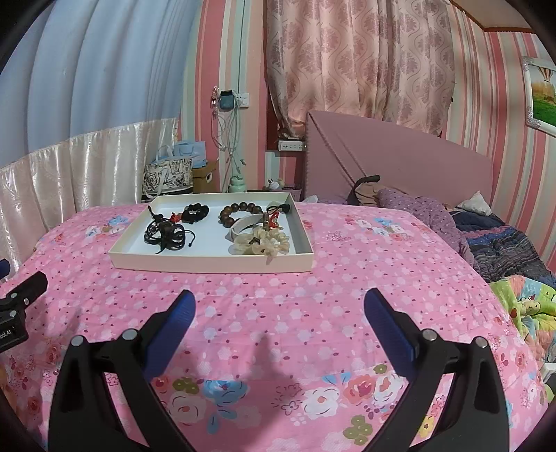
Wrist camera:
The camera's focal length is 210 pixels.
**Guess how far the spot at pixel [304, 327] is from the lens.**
Approximately 23cm.

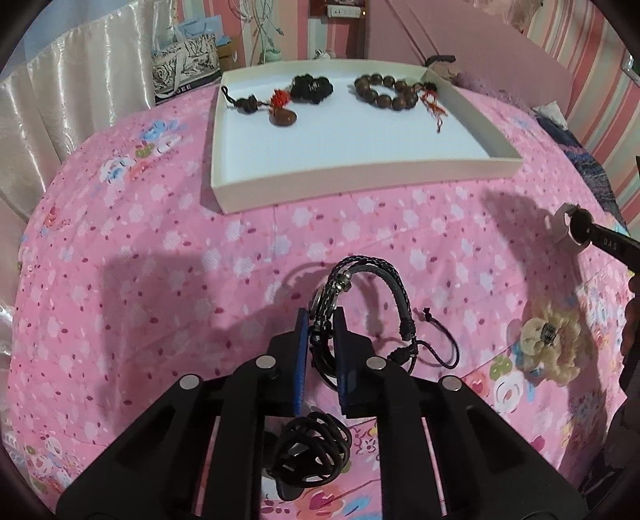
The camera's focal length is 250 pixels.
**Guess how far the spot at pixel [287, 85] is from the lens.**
Approximately 29cm.

